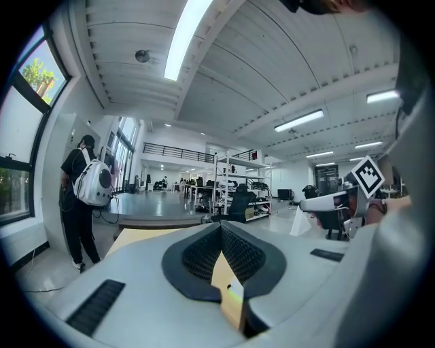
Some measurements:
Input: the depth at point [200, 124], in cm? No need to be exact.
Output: About 261 cm
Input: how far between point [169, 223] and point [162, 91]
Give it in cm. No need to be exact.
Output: About 279 cm
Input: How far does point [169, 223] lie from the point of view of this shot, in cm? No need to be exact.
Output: About 207 cm
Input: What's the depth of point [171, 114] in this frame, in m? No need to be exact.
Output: About 2.13 m
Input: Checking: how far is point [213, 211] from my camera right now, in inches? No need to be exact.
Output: About 104 in
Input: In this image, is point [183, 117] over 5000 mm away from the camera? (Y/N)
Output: N
